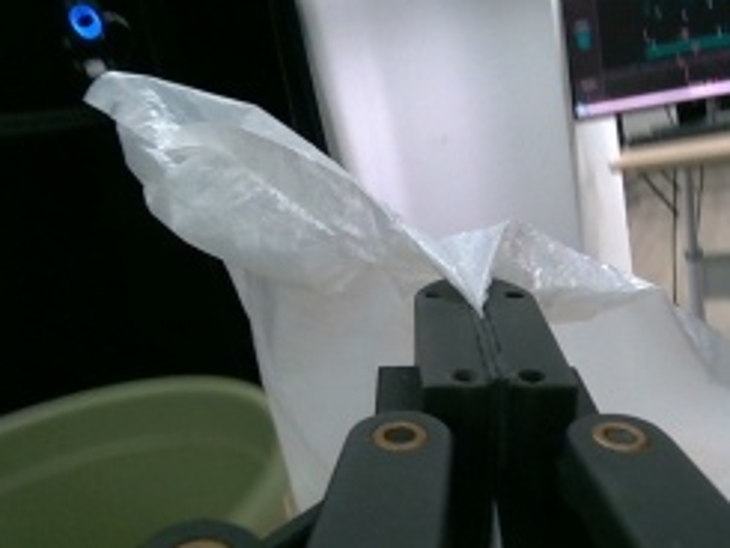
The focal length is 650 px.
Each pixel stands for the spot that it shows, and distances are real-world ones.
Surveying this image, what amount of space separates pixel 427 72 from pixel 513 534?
1835 mm

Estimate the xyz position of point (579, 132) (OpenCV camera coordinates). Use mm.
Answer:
(606, -398, 1793)

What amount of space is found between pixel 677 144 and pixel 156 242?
4.213ft

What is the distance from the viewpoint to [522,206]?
182.4cm

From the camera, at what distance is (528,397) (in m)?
0.076

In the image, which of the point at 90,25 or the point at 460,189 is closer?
the point at 90,25

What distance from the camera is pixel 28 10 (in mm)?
1405

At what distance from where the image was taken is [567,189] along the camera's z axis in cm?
176.0

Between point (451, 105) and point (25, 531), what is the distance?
64.81 inches

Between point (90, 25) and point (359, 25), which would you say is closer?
point (90, 25)

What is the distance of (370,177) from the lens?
1981mm

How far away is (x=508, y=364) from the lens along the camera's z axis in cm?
8.1

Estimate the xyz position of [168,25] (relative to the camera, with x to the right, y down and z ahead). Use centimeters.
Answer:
(-47.4, -60.5, 163.0)

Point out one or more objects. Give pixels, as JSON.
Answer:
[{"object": "bag", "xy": [275, 221]}]

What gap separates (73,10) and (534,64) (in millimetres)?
1108

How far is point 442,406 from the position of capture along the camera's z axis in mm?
78

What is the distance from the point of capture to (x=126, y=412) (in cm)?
34.8

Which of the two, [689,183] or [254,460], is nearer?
[254,460]
